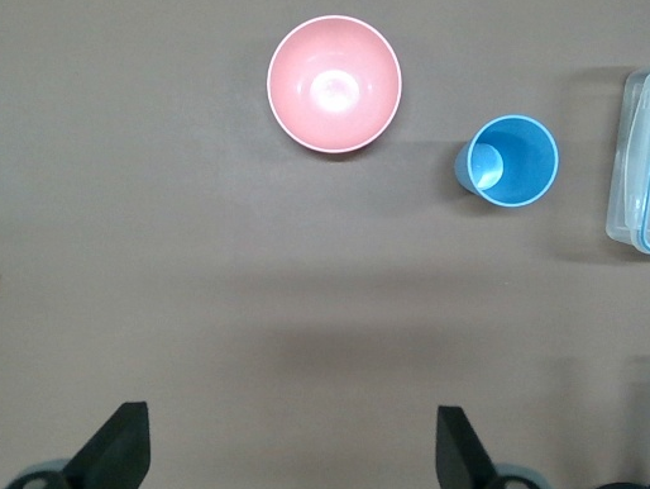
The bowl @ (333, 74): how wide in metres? Something like 0.139 metres.
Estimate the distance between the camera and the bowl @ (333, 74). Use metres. About 0.530 metres from the camera.
